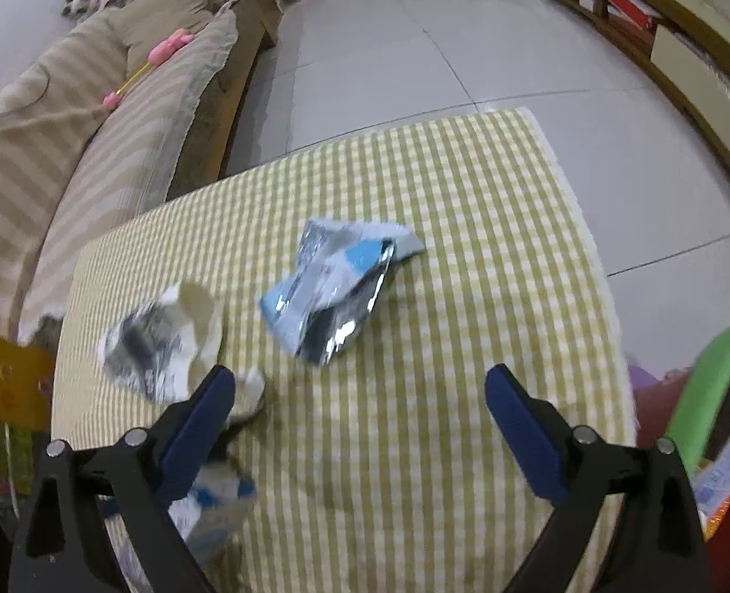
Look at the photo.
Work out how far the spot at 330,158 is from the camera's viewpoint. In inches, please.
8.9 inches
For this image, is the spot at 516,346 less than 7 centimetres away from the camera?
no
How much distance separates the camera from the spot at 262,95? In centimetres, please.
112.7 centimetres
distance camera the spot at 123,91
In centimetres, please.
83.2 centimetres
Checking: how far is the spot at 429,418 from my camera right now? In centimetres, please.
14.8 centimetres
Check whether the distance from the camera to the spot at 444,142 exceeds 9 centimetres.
yes
